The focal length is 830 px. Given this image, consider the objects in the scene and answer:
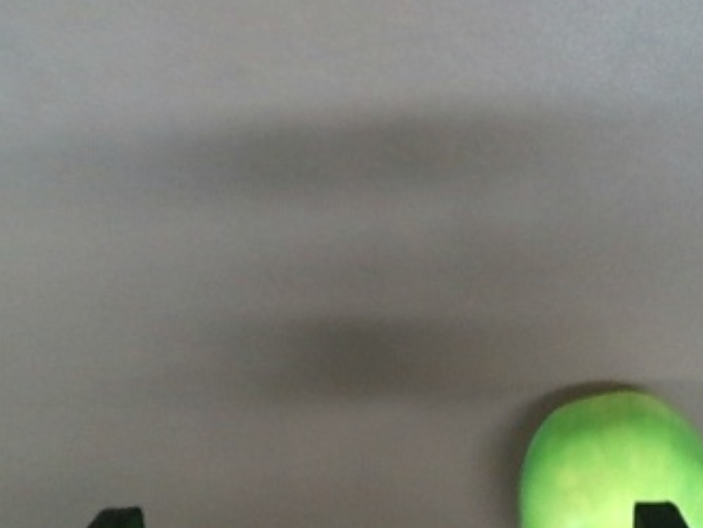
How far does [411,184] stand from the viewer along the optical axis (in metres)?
0.328

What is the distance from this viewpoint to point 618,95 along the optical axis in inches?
11.82

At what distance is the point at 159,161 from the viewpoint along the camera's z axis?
0.352 metres

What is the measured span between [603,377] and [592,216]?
0.215 feet

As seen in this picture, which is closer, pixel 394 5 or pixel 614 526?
pixel 614 526

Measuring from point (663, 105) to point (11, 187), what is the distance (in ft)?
0.898

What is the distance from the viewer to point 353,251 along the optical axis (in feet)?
1.116

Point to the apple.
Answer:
(620,509)

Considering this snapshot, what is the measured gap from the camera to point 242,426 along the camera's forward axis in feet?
1.216

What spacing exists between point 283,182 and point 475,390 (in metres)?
0.116

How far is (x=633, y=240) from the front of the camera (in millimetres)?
311

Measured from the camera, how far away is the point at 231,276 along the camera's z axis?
356mm

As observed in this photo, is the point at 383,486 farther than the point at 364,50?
Yes

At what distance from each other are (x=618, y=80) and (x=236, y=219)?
0.536ft

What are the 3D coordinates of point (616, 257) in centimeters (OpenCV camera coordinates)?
(10.3, -0.2, 31.4)

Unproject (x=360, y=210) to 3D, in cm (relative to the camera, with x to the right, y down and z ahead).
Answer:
(0.4, -2.2, 33.6)

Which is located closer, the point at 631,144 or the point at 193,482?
the point at 631,144

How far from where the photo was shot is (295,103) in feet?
1.090
